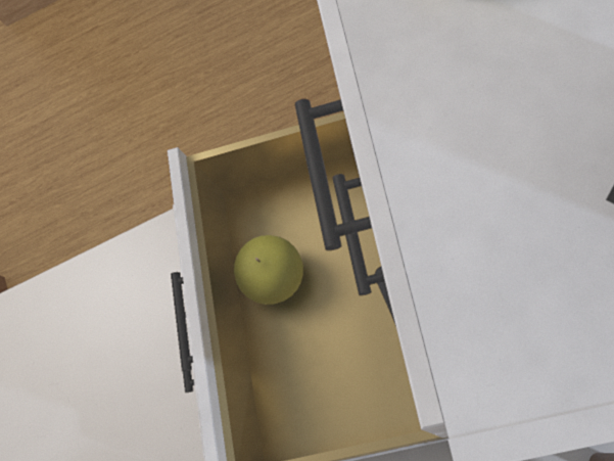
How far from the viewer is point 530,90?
338 millimetres

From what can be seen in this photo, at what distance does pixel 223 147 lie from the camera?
725mm

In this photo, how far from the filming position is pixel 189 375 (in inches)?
32.68

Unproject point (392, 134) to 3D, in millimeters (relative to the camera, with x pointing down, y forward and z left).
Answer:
(-51, 348, -45)

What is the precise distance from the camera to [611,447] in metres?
0.769

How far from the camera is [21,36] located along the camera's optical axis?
2342 millimetres

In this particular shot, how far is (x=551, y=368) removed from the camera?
0.296 m

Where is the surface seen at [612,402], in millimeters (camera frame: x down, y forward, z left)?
(74, 286, -131)

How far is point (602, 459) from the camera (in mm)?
696

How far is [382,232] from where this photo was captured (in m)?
0.350

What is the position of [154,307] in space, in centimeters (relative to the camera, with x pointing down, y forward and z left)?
(10.8, 95.4, 21.6)

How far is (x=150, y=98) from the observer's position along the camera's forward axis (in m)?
2.133

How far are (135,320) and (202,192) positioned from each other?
0.308 metres
